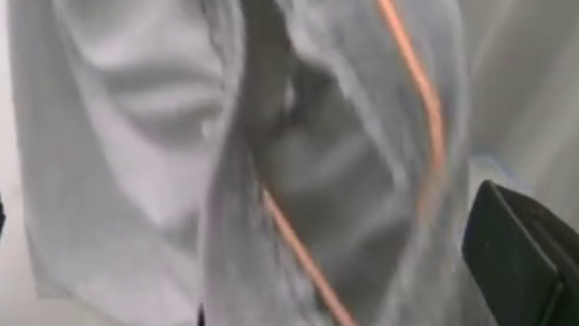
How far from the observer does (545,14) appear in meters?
1.289

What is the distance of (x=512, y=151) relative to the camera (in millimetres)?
1496

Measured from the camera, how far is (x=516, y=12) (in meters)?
1.305

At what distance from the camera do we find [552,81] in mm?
1353

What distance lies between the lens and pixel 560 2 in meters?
1.266

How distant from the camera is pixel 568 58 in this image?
130.8 centimetres

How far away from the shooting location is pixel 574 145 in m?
1.311

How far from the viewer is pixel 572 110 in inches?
51.46

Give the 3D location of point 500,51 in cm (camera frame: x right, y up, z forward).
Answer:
(41.7, 22.4, 136.4)

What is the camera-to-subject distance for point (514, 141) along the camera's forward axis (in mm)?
1485
